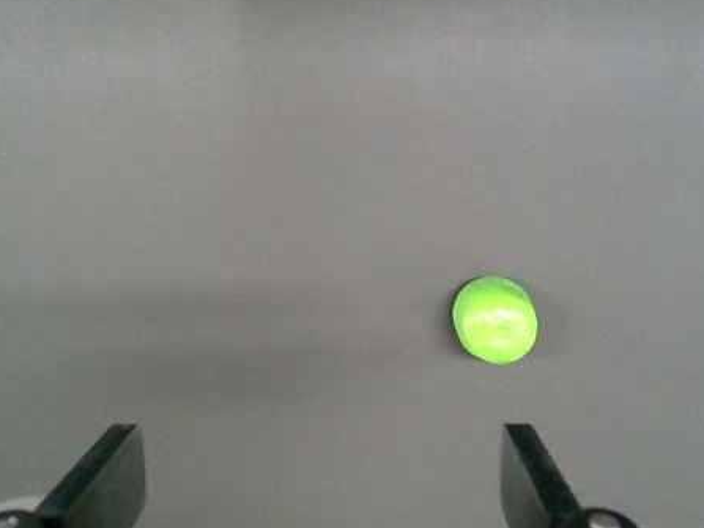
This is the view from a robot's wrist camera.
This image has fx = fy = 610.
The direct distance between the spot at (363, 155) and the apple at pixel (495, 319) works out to 19 cm.
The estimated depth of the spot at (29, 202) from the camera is 59 cm.
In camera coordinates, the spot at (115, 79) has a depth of 56 cm.
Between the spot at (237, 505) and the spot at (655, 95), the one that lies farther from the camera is the spot at (237, 505).
